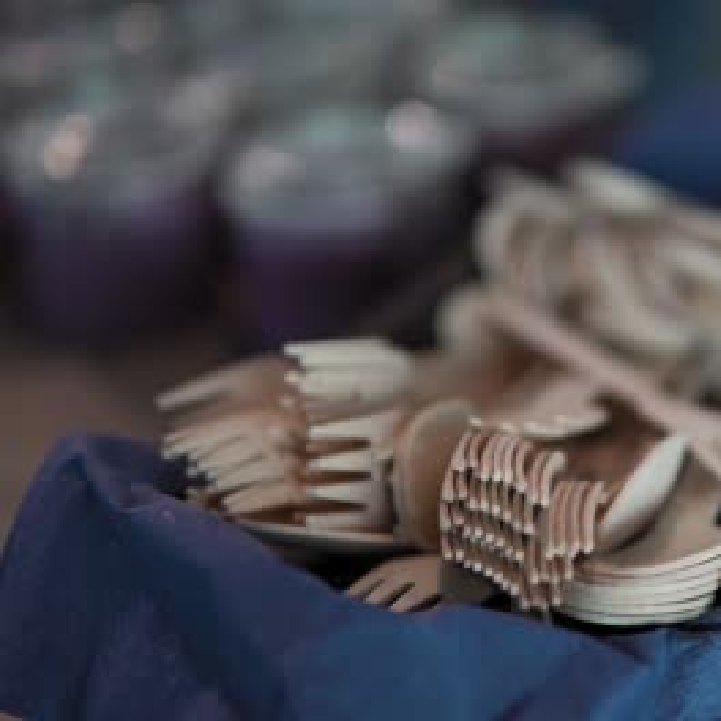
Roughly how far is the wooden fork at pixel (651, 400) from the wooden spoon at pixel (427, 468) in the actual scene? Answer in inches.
about 5 inches
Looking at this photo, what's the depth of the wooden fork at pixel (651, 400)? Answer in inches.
about 35 inches
